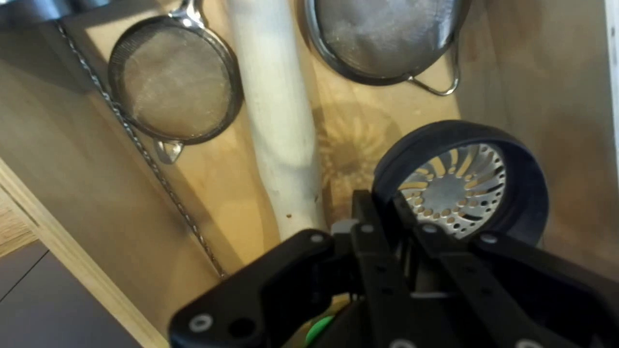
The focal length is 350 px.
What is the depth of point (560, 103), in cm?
19.6
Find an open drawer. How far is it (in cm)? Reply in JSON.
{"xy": [82, 212], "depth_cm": 16.6}
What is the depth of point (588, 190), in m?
0.205
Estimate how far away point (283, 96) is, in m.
0.191
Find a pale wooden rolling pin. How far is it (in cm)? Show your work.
Position in the image: (278, 92)
Opposite edges: (249, 121), (311, 109)
Span in the image = sqrt((311 - 249)**2 + (121 - 109)**2) = 63 px
Actual span ~ 3.5 cm
Distance from the camera = focal length * actual span / span in the image = 350 * 3.5 / 63 = 19.4 cm
